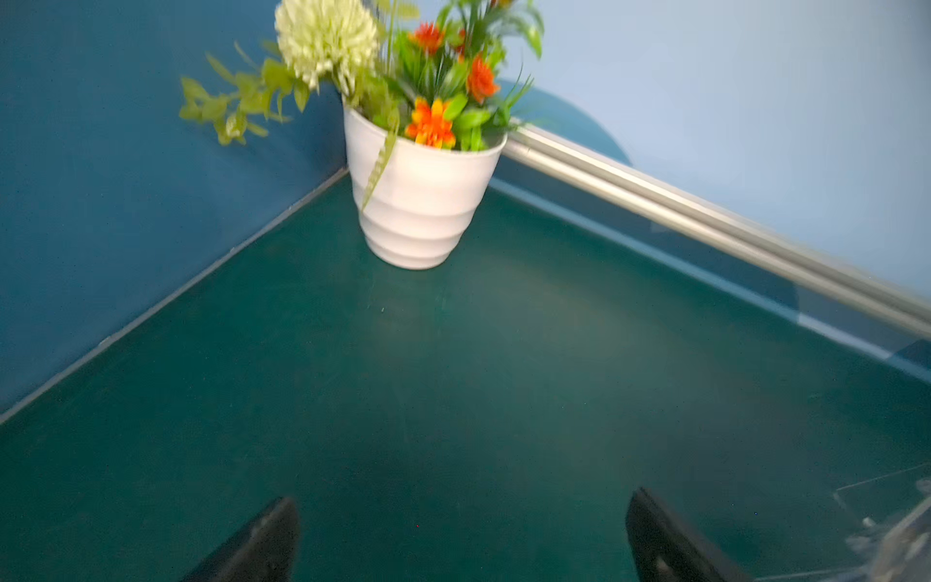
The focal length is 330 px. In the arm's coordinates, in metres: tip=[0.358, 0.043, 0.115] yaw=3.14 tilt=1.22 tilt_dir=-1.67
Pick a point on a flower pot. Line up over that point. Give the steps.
Flower pot: at (420, 202)
Going straight down, the gripper lands at: (408, 550)
Offset right in the picture ~ -0.021 m (measured parallel to the ground, though from here the point appears right of the landing spot)
Offset up in the picture ~ 0.175 m
Picture right, in the arm's axes = (cos(yaw), sin(yaw)) = (cos(3.14), sin(3.14)) = (-1.000, 0.002)
Picture up, in the arm's axes = (-sin(yaw), cos(yaw)) = (-0.002, -1.000)
Move = offset right * picture right + offset up * picture up = -0.021 * (-1.000, 0.002) + 0.175 * (-0.002, -1.000) = (0.021, -0.175) m
Goal = tip + move = (0.358, 0.043) + (0.021, -0.175) = (0.379, -0.132) m
Distance to move = sqrt(0.021**2 + (-0.175)**2) = 0.176 m
Already lined up (within 0.02 m)? 0.176 >= 0.02, so no
